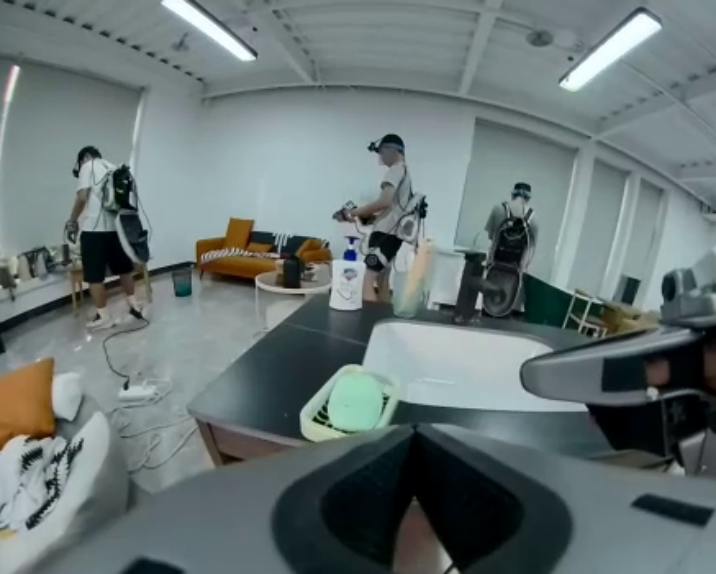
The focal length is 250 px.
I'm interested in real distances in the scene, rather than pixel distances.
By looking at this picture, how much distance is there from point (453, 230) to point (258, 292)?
2344mm

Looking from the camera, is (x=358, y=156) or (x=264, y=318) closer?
(x=264, y=318)

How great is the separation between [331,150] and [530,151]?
8.463ft

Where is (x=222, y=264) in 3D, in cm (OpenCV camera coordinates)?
(-166.6, -28.1, 297.1)

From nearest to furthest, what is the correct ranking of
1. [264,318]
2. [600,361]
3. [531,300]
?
[600,361], [264,318], [531,300]

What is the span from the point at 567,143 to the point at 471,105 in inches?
55.79

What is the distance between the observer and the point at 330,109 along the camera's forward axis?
9.585 feet

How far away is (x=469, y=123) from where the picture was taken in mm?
2611

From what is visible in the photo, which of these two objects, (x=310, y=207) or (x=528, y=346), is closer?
(x=528, y=346)

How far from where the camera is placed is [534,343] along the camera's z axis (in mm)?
480

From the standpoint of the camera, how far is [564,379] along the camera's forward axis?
93mm

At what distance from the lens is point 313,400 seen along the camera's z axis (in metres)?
0.250

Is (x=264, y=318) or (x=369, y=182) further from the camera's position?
(x=369, y=182)

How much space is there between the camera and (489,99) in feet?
7.633

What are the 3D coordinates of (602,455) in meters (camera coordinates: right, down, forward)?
(0.267, 0.192, 0.156)

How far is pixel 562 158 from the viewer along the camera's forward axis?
244.7cm

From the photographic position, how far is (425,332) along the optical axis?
538mm

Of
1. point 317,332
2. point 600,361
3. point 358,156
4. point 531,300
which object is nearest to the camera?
point 600,361

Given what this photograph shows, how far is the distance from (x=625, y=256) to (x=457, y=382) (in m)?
4.172

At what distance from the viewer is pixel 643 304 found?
2.358 m

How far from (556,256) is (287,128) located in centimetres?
407.4

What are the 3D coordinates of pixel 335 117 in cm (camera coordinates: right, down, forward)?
(-36.9, -217.5, 293.5)

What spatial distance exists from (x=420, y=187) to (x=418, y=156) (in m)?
0.395
